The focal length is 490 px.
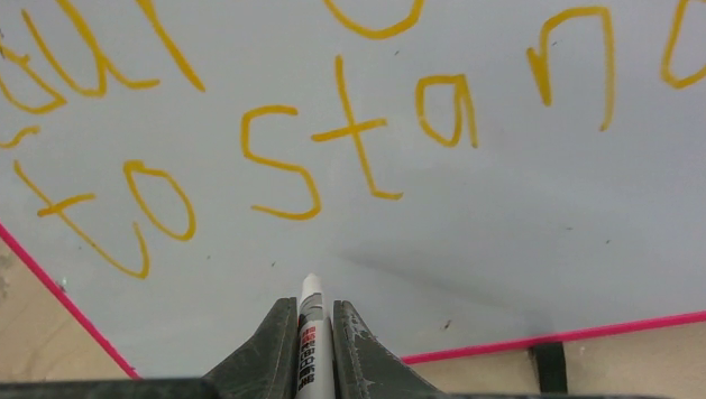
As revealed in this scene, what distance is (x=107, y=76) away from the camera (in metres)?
0.187

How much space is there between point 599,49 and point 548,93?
20 millimetres

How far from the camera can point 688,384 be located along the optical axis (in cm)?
23.9

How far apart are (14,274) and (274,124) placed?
363 millimetres

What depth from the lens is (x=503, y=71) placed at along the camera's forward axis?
6.88 inches

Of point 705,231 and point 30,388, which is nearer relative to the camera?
point 30,388

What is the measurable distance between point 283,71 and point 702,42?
13.8cm

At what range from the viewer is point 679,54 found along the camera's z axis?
0.167 m

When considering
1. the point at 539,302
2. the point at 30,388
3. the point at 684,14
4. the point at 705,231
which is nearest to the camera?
the point at 30,388

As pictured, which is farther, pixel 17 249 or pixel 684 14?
pixel 17 249

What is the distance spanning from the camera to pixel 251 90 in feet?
0.610

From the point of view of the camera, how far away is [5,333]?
39.5 cm

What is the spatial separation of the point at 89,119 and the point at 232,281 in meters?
0.100

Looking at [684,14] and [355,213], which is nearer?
[684,14]

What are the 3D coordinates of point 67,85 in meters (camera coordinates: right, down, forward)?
(-0.114, -0.046, 0.190)

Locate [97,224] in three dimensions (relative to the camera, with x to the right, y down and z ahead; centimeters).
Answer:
(-12.4, 1.2, 22.8)

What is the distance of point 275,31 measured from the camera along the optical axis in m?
0.173

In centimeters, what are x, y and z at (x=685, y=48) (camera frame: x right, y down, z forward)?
(10.7, -4.9, 16.6)

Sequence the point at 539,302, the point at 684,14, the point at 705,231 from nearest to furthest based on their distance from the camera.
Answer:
the point at 684,14, the point at 705,231, the point at 539,302

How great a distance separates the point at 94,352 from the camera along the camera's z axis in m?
0.357

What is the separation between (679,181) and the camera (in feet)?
0.627

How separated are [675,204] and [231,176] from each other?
0.179 meters

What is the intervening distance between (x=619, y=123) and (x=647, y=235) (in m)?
0.055
